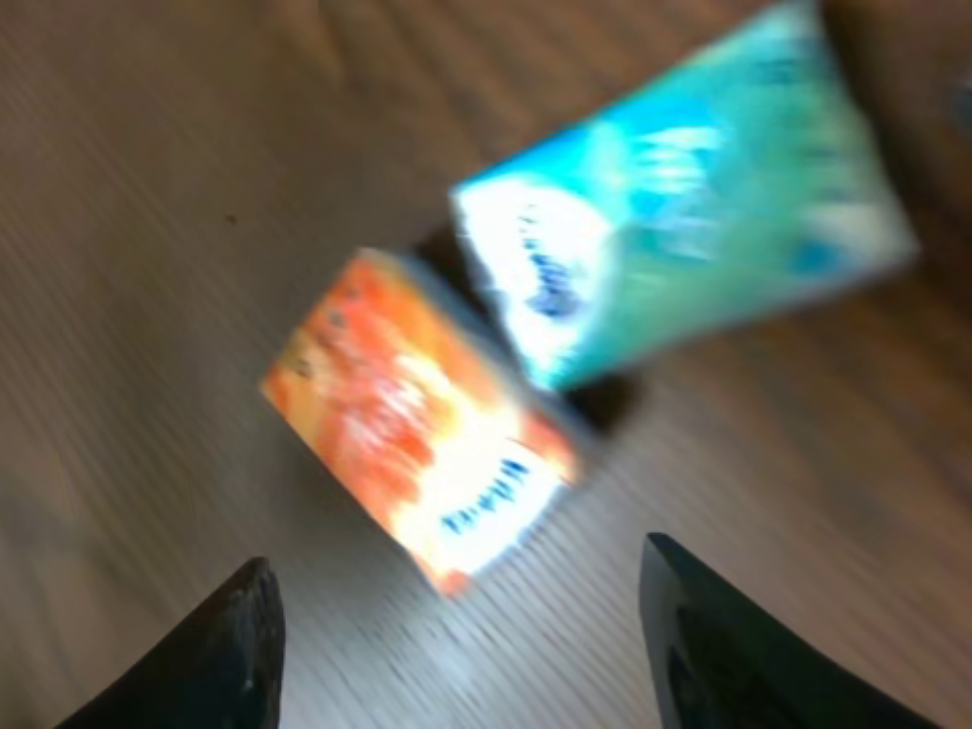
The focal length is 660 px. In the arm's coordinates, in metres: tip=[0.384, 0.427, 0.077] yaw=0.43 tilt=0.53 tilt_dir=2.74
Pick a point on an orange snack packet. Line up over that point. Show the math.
Orange snack packet: at (432, 434)
Where the gripper would land: (529, 514)
Error right in the image ≈ -0.022 m
Error up in the image ≈ 0.016 m
Image right, in the arm's axes = (cos(yaw), sin(yaw)) = (cos(0.43), sin(0.43)) = (0.909, 0.417)
Image up, in the arm's axes = (-sin(yaw), cos(yaw)) = (-0.417, 0.909)
Move = error right × image right + error up × image up = -0.022 × (0.909, 0.417) + 0.016 × (-0.417, 0.909) = (-0.027, 0.005) m
Target = tip + move = (0.384, 0.427) + (-0.027, 0.005) = (0.357, 0.432) m
Length of the move = √((-0.027)² + 0.005²) = 0.027 m
Lined up before the move (within 0.02 m)? 0.027 ≥ 0.02, so no
